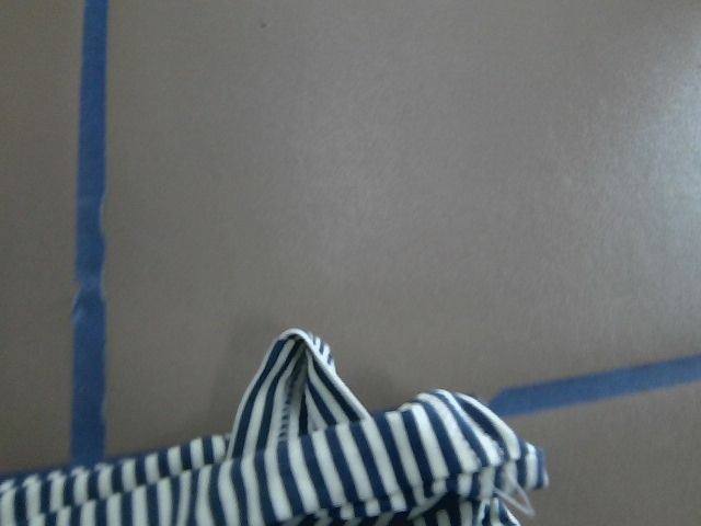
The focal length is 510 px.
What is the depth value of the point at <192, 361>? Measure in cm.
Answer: Around 17 centimetres.
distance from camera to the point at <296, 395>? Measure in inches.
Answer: 7 inches or so.
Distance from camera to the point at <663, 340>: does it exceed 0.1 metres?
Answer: yes
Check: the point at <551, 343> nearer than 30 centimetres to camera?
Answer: yes
